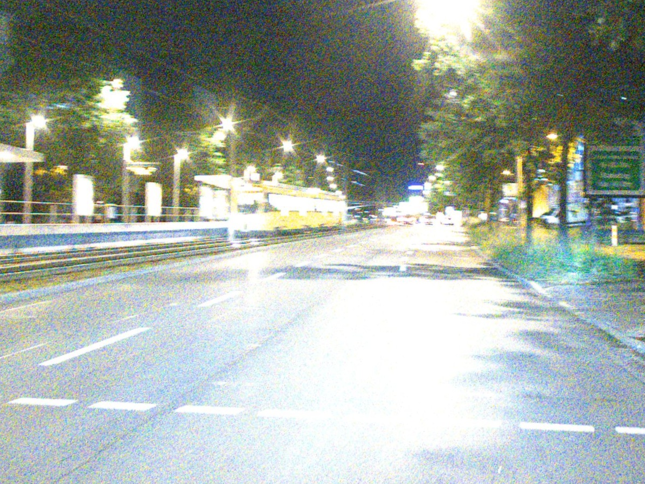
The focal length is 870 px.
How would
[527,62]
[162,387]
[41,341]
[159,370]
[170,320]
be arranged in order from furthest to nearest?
[527,62] > [170,320] > [41,341] > [159,370] > [162,387]

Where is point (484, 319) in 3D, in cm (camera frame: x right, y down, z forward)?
(260, 119, 1396)

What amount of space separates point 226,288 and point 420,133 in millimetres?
39487

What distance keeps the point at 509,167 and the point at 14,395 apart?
49993 mm

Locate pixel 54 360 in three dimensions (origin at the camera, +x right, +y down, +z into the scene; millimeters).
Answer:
(-2844, 1198, 9401)

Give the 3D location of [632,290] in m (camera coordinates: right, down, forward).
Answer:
(6.66, 1.00, 18.51)

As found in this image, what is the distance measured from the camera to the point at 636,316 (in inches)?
555

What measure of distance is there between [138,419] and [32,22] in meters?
61.6

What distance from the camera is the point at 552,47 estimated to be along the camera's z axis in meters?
27.6

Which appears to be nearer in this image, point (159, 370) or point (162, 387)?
point (162, 387)

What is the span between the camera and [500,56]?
88.0 ft

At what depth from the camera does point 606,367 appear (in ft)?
30.9

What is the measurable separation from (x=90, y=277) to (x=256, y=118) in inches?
1145

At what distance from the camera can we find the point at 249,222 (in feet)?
194

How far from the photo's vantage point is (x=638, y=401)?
7.68 metres

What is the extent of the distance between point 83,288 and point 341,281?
6.49 meters

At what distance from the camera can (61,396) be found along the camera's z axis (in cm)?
754

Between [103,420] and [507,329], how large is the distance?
24.3ft

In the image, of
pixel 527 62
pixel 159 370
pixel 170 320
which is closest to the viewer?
pixel 159 370

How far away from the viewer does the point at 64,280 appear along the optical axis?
19566 millimetres

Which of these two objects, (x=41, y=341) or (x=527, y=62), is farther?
(x=527, y=62)

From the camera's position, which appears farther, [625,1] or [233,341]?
[625,1]

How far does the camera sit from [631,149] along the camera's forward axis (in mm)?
54232
